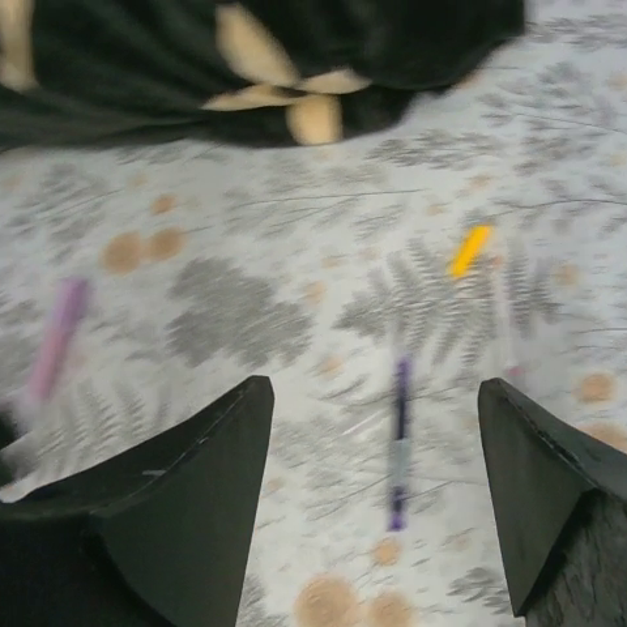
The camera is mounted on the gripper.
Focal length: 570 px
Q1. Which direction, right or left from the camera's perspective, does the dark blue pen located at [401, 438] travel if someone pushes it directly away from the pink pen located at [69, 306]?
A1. Right.

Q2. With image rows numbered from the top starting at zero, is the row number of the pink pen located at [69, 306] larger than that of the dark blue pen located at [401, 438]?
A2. No.

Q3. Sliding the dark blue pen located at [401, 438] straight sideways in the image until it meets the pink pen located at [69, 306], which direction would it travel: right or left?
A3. Left.

